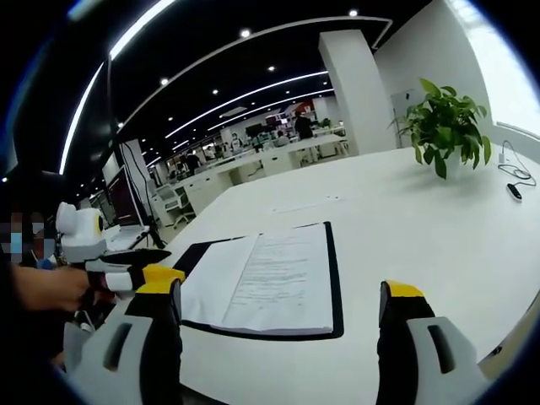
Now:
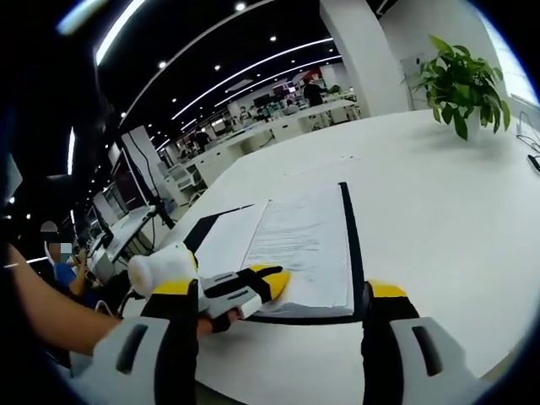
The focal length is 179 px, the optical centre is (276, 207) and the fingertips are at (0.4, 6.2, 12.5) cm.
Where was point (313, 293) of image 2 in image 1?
[299, 316]
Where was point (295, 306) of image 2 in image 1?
[282, 326]
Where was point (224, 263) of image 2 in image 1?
[217, 288]
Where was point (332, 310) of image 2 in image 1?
[314, 330]
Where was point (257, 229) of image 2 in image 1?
[249, 259]
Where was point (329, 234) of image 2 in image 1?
[313, 268]
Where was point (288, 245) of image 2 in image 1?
[277, 275]
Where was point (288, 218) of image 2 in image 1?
[277, 252]
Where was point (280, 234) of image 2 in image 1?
[270, 266]
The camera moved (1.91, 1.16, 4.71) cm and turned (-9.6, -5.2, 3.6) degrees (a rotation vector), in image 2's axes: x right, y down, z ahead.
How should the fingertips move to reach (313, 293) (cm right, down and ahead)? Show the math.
Same point in image 1: (299, 316)
Lens distortion: too large to triangulate
Depth by eye ≈ 20.3 cm
Right of the camera ≈ 4.6 cm
Down from the camera ≈ 10.8 cm
From the fingertips = (right, down, depth) - fingertips = (4.6, 10.8, 20.3) - (0.4, 6.2, 12.5) = (4.2, 4.6, 7.8) cm
Between the fingers? no
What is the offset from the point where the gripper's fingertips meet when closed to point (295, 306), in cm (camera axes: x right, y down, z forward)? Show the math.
Same point in image 1: (282, 326)
Lens distortion: too large to triangulate
Depth by eye ≈ 19.6 cm
Right of the camera ≈ 2.3 cm
Down from the camera ≈ 12.3 cm
From the fingertips = (right, down, depth) - fingertips = (2.3, 12.3, 19.6) - (0.4, 6.2, 12.5) = (1.9, 6.1, 7.1) cm
Between the fingers? no
